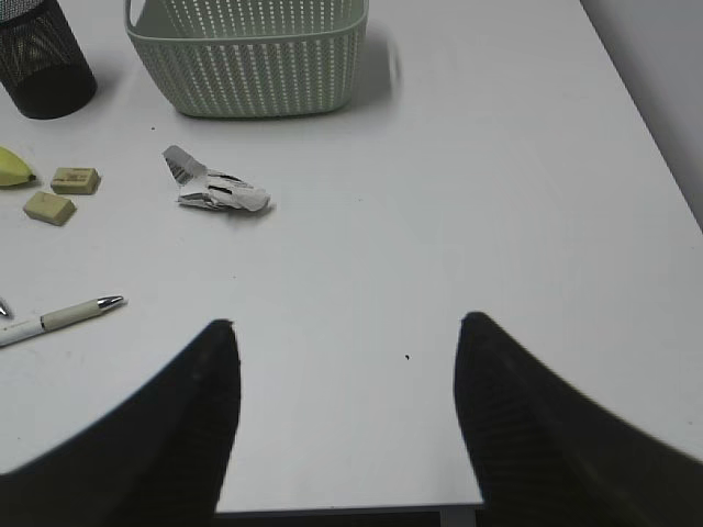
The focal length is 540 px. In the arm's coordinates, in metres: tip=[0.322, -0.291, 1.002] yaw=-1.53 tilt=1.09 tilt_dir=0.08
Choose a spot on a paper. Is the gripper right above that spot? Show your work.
Paper: at (214, 188)
Where the gripper would land: below the image
Gap right in the image ~ -0.119 m
Gap up in the image ~ 0.251 m
Image right, in the arm's axes = (cos(yaw), sin(yaw)) = (cos(-1.53), sin(-1.53)) = (0.041, -0.999)
Image up, in the arm's axes = (-sin(yaw), cos(yaw)) = (0.999, 0.041)
Move = gap right * image right + gap up * image up = -0.119 * (0.041, -0.999) + 0.251 * (0.999, 0.041) = (0.246, 0.129) m
New position = tip + move = (0.322, -0.291) + (0.246, 0.129) = (0.568, -0.162) m
Length of the move = sqrt(0.246**2 + 0.129**2) = 0.278 m
Lined up (within 0.02 m)? 0.278 >= 0.02, so no
